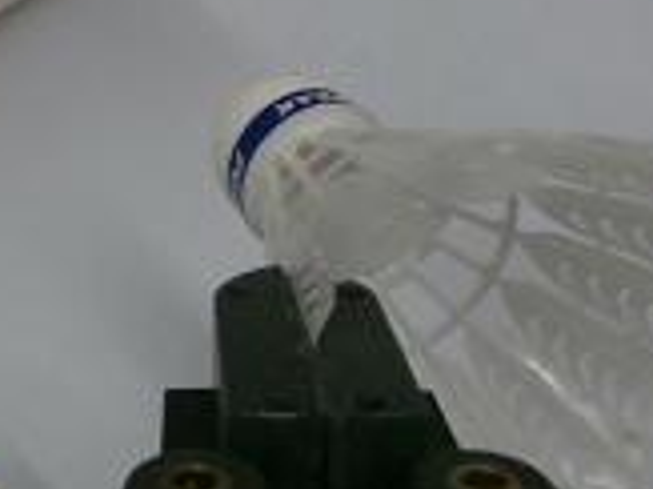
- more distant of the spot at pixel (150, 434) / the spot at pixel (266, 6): The spot at pixel (266, 6).
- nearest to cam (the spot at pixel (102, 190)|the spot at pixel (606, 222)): The spot at pixel (606, 222).
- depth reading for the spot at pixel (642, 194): 12.6 centimetres.
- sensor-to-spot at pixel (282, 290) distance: 10.7 centimetres.
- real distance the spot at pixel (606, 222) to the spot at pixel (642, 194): 0.6 centimetres.
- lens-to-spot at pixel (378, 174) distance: 11.5 centimetres.
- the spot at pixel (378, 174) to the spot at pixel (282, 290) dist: 2.0 centimetres.
